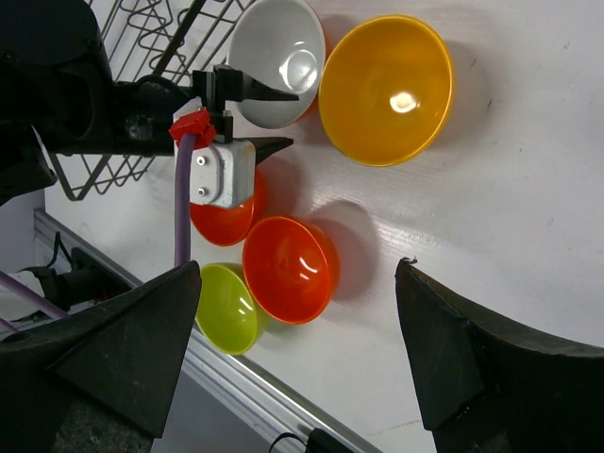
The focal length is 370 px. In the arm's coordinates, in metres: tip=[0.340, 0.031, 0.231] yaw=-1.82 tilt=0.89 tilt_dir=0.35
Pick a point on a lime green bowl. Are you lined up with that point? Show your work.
Lime green bowl: at (229, 316)
Spot straight below the gripper: (448, 210)
Gap right in the image: about -0.251 m
Gap up in the image: about -0.153 m
Image right, in the arm's axes = (cos(yaw), sin(yaw)) = (cos(-1.82), sin(-1.82)) = (-0.247, -0.969)
Image up, in the arm's axes = (-sin(yaw), cos(yaw)) = (0.969, -0.247)
Move = gap right * image right + gap up * image up = -0.251 * (-0.247, -0.969) + (-0.153) * (0.969, -0.247) = (-0.086, 0.281) m
Goal = tip + move = (0.340, 0.031) + (-0.086, 0.281) = (0.254, 0.312) m
Length of the move = sqrt((-0.086)^2 + 0.281^2) = 0.294 m
Lined up (within 0.02 m)? 0.294 >= 0.02, so no
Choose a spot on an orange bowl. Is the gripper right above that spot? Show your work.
Orange bowl: at (290, 259)
Spot straight below the gripper: (448, 210)
Gap right in the image: about -0.158 m
Gap up in the image: about -0.064 m
Image right, in the arm's axes = (cos(yaw), sin(yaw)) = (cos(-1.82), sin(-1.82)) = (-0.247, -0.969)
Image up, in the arm's axes = (-sin(yaw), cos(yaw)) = (0.969, -0.247)
Move = gap right * image right + gap up * image up = -0.158 * (-0.247, -0.969) + (-0.064) * (0.969, -0.247) = (-0.023, 0.169) m
Goal = tip + move = (0.340, 0.031) + (-0.023, 0.169) = (0.317, 0.200) m
Length of the move = sqrt((-0.023)^2 + 0.169^2) = 0.171 m
Lined up (within 0.02 m)? 0.171 >= 0.02, so no
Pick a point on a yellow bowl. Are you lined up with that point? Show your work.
Yellow bowl: at (387, 90)
Spot straight below the gripper: (448, 210)
Gap right in the image: about -0.052 m
Gap up in the image: about 0.103 m
Image right, in the arm's axes = (cos(yaw), sin(yaw)) = (cos(-1.82), sin(-1.82)) = (-0.247, -0.969)
Image up, in the arm's axes = (-sin(yaw), cos(yaw)) = (0.969, -0.247)
Move = gap right * image right + gap up * image up = -0.052 * (-0.247, -0.969) + 0.103 * (0.969, -0.247) = (0.113, 0.025) m
Goal = tip + move = (0.340, 0.031) + (0.113, 0.025) = (0.453, 0.056) m
Length of the move = sqrt(0.113^2 + 0.025^2) = 0.116 m
Lined up (within 0.02 m)? 0.116 >= 0.02, so no
